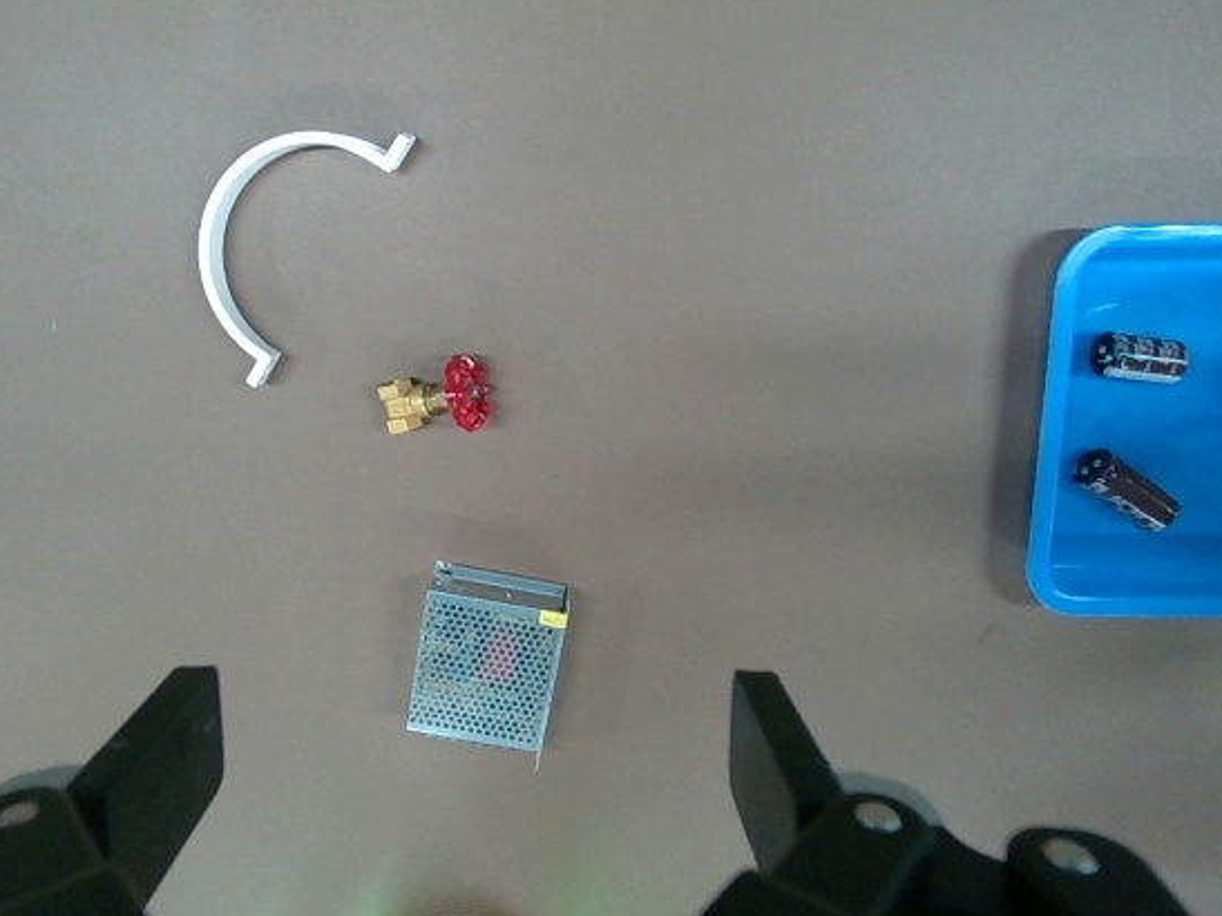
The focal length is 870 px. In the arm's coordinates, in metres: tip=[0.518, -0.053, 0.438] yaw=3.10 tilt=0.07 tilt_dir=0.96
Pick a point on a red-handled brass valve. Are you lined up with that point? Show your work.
Red-handled brass valve: at (412, 403)
Where the gripper would land: (539, 386)
Error right in the image ≈ -0.086 m
Error up in the image ≈ -0.007 m
Image right, in the arm's axes = (cos(yaw), sin(yaw)) = (cos(3.10), sin(3.10)) = (-0.999, 0.042)
Image up, in the arm's axes = (-sin(yaw), cos(yaw)) = (-0.042, -0.999)
Move = error right * image right + error up * image up = -0.086 * (-0.999, 0.042) + (-0.007) * (-0.042, -0.999) = (0.086, 0.003) m
Goal = tip + move = (0.518, -0.053) + (0.086, 0.003) = (0.604, -0.050) m
Length of the move = sqrt(0.086^2 + 0.003^2) = 0.086 m
Lined up (within 0.02 m)? 0.086 >= 0.02, so no
